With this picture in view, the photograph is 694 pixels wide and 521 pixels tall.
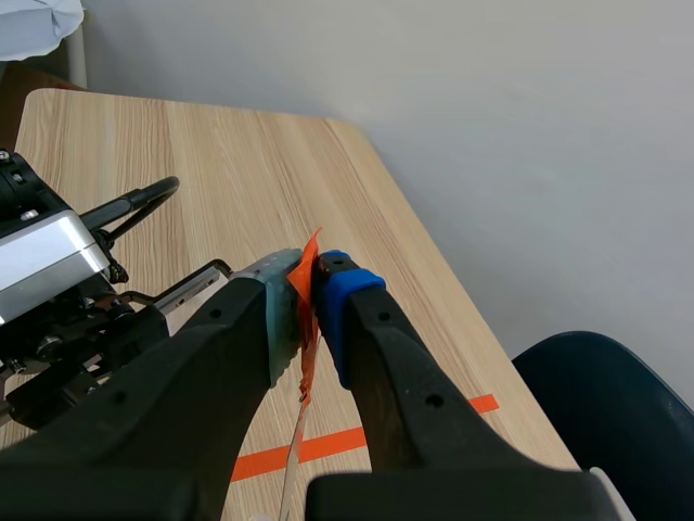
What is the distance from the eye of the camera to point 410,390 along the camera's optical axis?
0.220 ft

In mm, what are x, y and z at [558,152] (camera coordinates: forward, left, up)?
(862, -420, 216)

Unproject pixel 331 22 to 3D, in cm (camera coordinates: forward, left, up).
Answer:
(81.5, 4.3, 45.6)

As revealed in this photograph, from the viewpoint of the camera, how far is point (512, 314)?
116.5cm

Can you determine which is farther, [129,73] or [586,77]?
[129,73]

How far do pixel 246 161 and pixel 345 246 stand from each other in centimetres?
23.5

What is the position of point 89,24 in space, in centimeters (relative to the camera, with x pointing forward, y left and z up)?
(93.1, 58.7, 52.0)

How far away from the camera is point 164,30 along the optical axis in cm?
90.2

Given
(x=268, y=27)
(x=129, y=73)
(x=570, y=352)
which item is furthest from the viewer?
(x=129, y=73)

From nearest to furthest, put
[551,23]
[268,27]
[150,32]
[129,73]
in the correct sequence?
[551,23]
[268,27]
[150,32]
[129,73]

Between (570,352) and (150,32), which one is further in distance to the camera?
(150,32)

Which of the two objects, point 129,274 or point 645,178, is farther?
point 645,178

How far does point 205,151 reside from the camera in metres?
0.703

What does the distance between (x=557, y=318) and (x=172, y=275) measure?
100.0 cm

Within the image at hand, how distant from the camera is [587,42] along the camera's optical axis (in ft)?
2.394

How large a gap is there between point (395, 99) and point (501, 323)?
0.692 meters

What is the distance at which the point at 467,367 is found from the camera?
22.07 inches

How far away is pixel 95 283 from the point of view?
8.10 inches

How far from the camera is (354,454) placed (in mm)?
433

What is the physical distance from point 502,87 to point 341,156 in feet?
1.109

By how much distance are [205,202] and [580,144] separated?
0.719m

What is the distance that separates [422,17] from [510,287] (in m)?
0.678

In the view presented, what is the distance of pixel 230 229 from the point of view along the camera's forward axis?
60.0cm
